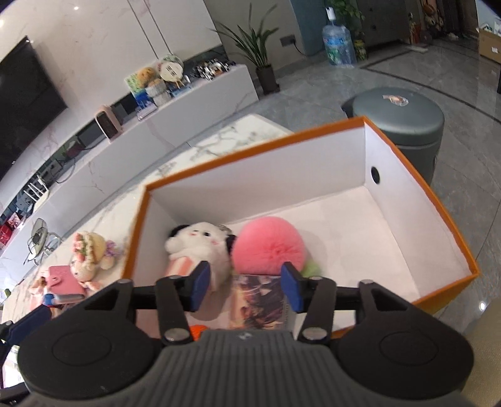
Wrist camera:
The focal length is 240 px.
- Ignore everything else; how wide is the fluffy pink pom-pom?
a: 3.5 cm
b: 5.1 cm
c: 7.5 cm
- c
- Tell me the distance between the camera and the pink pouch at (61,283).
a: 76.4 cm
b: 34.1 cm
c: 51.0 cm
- b
